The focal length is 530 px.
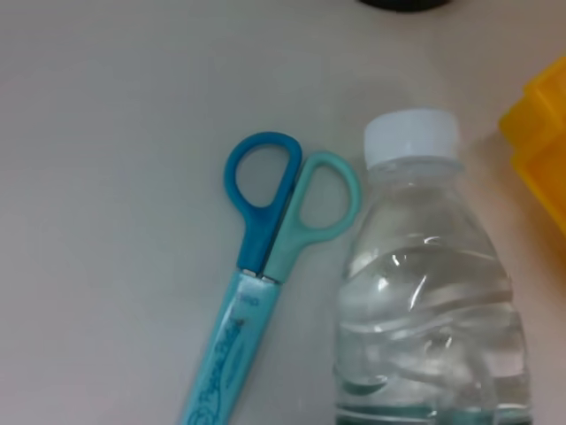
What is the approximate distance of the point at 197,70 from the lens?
0.215 metres

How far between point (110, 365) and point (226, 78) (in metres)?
0.117

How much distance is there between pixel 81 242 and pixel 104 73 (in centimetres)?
6.7

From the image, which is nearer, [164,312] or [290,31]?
[164,312]

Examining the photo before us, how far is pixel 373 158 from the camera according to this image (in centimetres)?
19.4

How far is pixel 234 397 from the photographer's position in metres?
0.189

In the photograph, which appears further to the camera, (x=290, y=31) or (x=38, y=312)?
(x=290, y=31)

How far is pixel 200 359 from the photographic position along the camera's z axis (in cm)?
19.3

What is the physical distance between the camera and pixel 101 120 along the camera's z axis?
0.208 m

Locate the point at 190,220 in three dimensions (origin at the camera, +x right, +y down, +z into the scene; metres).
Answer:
(-0.037, 0.002, 0.203)

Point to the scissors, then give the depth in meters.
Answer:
[266, 266], 0.196 meters

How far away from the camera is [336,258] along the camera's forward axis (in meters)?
0.205

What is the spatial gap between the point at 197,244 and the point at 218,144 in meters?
0.040

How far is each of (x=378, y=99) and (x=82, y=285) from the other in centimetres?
13.5

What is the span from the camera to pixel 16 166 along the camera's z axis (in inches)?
7.92

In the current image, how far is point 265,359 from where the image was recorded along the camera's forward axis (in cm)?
19.5

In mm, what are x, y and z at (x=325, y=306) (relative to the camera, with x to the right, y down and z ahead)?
(13, 35, 201)

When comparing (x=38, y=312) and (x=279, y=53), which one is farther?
(x=279, y=53)

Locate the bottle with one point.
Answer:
(424, 302)
